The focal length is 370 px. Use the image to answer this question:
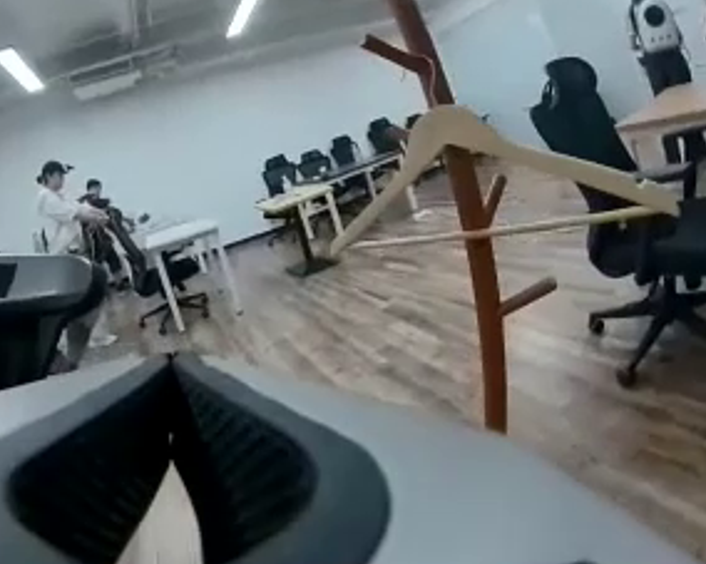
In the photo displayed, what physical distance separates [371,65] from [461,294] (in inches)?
183.60

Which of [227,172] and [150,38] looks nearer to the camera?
[150,38]

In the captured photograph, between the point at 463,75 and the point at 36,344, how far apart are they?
7.005m

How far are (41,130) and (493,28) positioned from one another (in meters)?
6.799

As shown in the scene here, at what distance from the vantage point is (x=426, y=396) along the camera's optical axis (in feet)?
5.434

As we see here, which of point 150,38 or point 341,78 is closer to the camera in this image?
point 150,38

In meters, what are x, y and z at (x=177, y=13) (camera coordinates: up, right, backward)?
(3.366, -1.960, -3.570)

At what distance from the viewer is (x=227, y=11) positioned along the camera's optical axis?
397.0cm

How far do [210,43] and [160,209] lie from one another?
96.53 inches

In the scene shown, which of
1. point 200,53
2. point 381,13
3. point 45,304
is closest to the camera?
point 45,304

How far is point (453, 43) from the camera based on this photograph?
582.6 cm

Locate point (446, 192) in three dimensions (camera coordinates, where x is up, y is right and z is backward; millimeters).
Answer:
(1084, 1222, -5060)

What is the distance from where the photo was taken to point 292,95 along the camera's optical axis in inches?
197.33

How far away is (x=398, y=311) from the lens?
243.3 centimetres

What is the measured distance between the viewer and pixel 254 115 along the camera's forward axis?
188.60 inches

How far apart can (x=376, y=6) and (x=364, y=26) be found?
47.0 centimetres

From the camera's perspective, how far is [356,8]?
16.588 feet

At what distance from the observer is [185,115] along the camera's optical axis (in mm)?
4314

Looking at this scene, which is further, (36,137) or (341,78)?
(341,78)

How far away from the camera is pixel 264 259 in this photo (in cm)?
426.4

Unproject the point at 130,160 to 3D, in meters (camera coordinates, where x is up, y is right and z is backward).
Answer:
(1.505, -2.795, -4.084)

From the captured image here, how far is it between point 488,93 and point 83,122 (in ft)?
20.087

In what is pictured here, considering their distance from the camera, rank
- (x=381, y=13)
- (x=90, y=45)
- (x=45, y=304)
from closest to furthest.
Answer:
(x=45, y=304) < (x=90, y=45) < (x=381, y=13)
